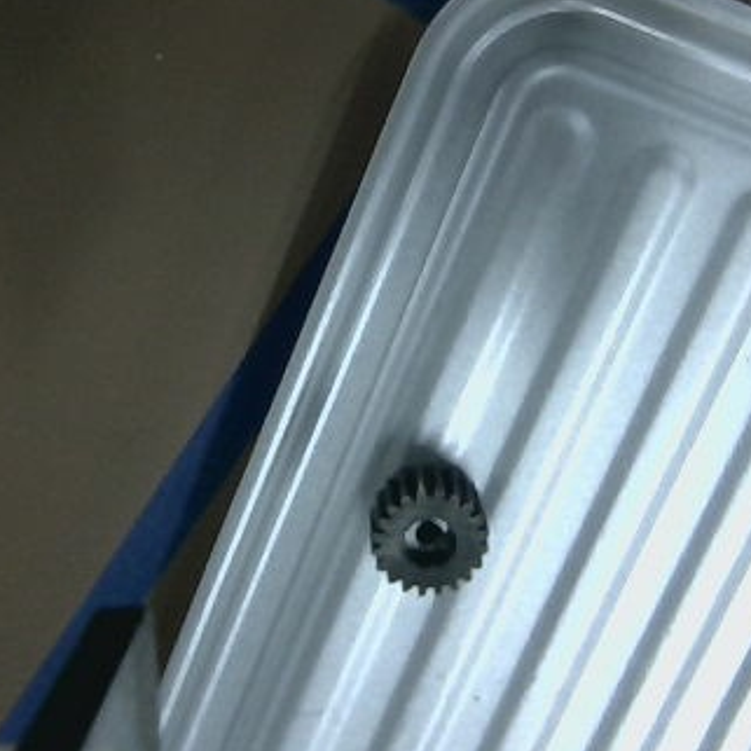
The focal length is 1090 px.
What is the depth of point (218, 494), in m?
0.210
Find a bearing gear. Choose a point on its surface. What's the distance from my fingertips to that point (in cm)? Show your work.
Where the fingertips would meet: pixel (477, 625), depth: about 16.0 cm
Bearing gear: pixel (426, 508), depth: about 19.2 cm
Forward = object depth - fingertip depth = 19.2 - 16.0 = 3.2 cm
Right of the fingertips: about -0.7 cm
Down from the fingertips: about -0.9 cm
Total distance = sqrt(forward^2 + right^2 + down^2) = sqrt(3.2^2 + (-0.7)^2 + (-0.9)^2) = 3.4 cm
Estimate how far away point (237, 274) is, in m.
0.203
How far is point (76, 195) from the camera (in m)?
0.201
